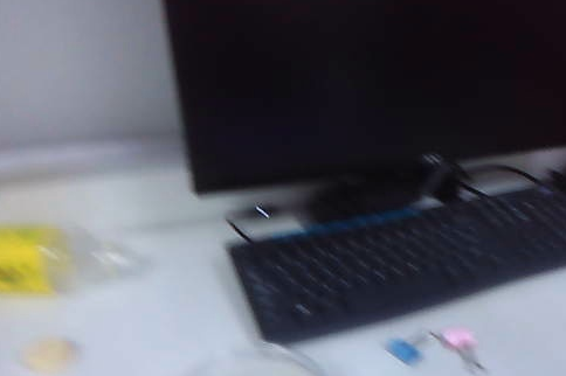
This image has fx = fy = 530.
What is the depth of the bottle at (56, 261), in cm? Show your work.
Actual span ≈ 6.4 cm
Edges: (56, 227), (56, 292)
Apparent span = 292 - 227 = 65 px
Distance = focal length · actual span / apparent span = 530 · 6.4 / 65 = 52.2 cm
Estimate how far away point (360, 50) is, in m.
0.529
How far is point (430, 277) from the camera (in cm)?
53.5
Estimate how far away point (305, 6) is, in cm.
48.9
